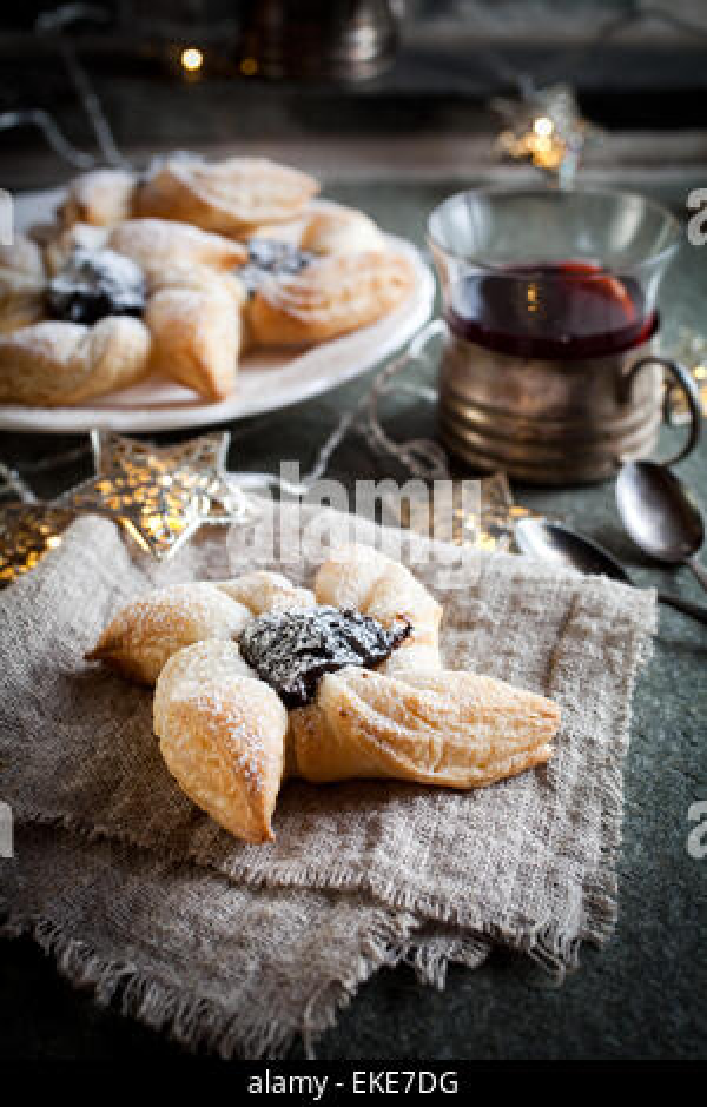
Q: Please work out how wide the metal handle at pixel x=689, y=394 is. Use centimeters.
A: Maybe 2.8 centimeters.
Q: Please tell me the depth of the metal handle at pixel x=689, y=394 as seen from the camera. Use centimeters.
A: The depth is 46.2 centimeters.
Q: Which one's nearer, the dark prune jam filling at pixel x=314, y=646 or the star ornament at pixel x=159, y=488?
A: Looks like the dark prune jam filling.
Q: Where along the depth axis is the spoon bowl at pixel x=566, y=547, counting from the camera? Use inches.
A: The spoon bowl at pixel x=566, y=547 sits about 18.2 inches away.
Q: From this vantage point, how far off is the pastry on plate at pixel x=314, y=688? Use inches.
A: It's about 14.9 inches away.
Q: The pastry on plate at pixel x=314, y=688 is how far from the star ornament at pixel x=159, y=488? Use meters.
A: ~0.099 meters
